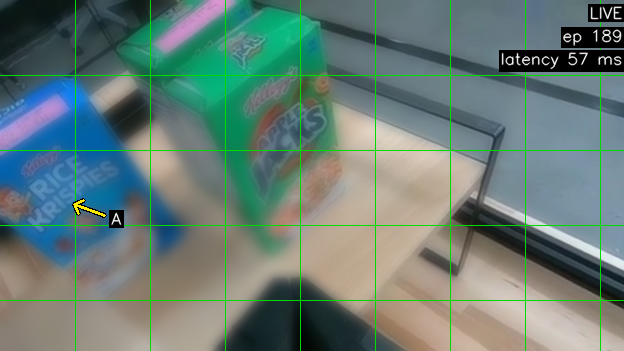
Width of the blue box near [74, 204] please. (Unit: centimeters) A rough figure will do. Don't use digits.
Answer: seven centimetres
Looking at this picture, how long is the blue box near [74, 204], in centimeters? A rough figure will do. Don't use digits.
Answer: thirteen centimetres
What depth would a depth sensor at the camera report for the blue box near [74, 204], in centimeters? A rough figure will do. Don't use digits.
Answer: twenty-three centimetres
